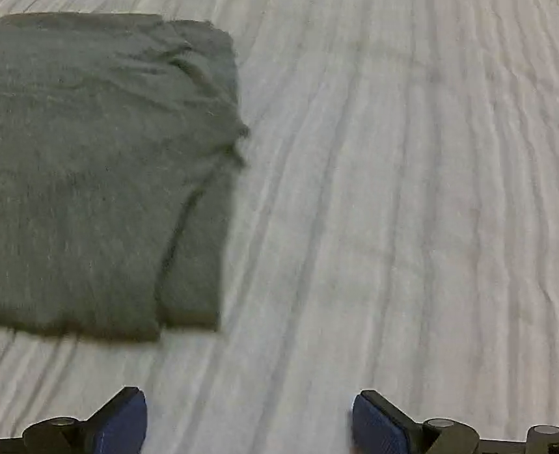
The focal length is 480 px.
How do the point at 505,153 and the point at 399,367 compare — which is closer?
the point at 399,367

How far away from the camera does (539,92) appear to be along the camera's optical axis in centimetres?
24.9

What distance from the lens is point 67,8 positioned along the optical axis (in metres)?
0.246

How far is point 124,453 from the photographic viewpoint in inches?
3.88

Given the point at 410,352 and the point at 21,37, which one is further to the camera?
the point at 21,37

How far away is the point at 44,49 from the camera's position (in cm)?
21.8

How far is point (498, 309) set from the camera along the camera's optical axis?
0.557 ft

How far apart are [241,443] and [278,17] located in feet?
0.732

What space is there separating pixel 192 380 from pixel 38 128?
12.8cm

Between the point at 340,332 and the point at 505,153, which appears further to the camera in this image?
the point at 505,153

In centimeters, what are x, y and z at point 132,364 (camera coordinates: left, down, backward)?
(4.7, 4.4, -14.5)

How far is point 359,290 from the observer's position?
16.9 centimetres

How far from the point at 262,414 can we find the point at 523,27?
30.3 cm

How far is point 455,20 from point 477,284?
0.614 ft

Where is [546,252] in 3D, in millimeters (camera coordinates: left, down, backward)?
(-117, 8, -188)

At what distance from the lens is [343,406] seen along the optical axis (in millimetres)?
145

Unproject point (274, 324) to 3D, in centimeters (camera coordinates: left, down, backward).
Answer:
(0.2, 3.2, -15.8)

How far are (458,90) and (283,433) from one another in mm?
193

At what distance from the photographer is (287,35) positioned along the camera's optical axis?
25.0 centimetres

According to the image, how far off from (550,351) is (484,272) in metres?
0.042

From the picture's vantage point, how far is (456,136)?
22.0 cm
